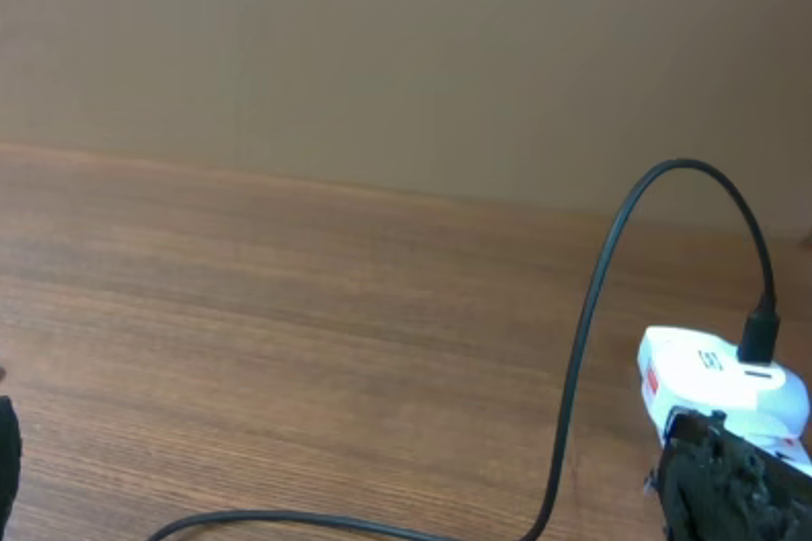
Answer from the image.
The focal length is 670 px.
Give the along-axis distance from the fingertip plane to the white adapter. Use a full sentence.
Depth-wise, along the approach, the white adapter lies in front of the fingers by 7.3 inches.
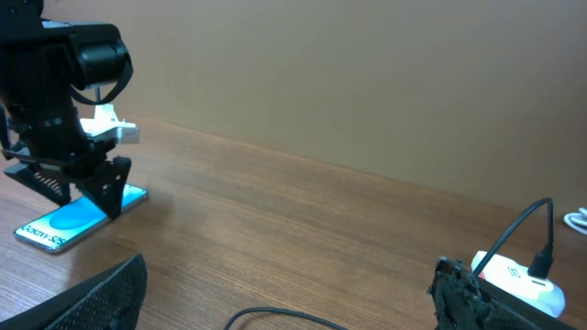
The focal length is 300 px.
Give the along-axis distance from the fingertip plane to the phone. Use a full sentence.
Depth-wise, along the approach, the phone lies in front of the fingers by 8.5 inches.
